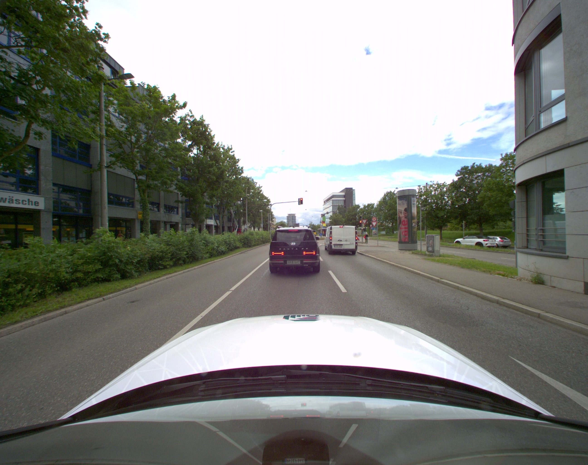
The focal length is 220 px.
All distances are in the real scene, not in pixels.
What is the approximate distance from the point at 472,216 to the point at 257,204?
39262mm

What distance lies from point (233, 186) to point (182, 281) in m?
29.0

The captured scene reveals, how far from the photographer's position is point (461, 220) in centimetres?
3973

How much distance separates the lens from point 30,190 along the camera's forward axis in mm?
12732

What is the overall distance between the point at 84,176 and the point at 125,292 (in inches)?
644

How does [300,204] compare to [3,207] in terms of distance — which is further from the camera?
[300,204]

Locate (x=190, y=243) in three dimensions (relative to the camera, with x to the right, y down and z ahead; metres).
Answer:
(-5.58, 0.66, 11.41)

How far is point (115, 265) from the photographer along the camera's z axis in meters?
6.73

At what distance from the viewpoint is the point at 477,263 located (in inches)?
395

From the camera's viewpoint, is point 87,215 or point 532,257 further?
point 87,215

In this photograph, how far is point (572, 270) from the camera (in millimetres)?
4936

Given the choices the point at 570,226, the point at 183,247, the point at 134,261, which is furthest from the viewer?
the point at 183,247

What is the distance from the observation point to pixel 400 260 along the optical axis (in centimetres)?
1046

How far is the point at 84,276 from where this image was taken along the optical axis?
570 centimetres

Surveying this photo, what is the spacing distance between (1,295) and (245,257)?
1063cm

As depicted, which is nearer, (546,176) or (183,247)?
(546,176)

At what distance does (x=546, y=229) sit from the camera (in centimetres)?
579

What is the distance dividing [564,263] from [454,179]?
40.9 m

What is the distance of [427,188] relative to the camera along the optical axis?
39.6 m

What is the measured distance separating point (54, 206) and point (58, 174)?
229 cm

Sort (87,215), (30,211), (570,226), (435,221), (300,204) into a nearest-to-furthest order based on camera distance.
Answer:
(570,226), (30,211), (87,215), (300,204), (435,221)

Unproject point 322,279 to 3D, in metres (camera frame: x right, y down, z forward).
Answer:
(0.79, 1.55, 7.11)

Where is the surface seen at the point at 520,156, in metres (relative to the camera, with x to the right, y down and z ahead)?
(6.48, -2.14, 6.40)
